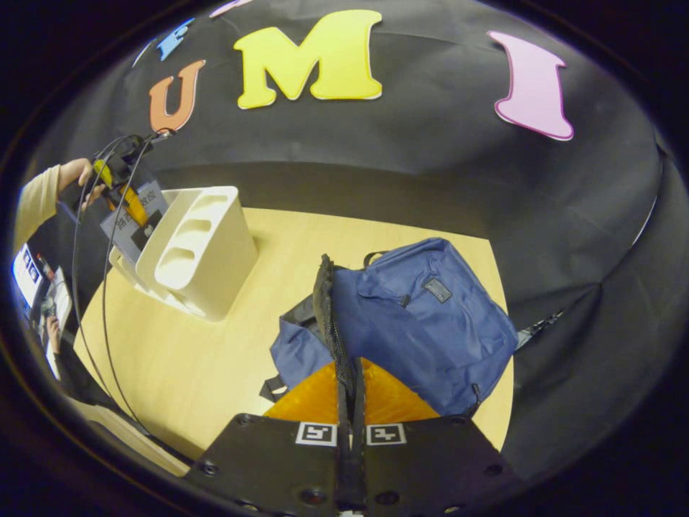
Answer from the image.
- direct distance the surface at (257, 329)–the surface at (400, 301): 26.2 centimeters
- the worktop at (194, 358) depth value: 32.8 centimeters
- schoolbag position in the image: (424, 315)
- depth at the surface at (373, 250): 50.2 centimeters
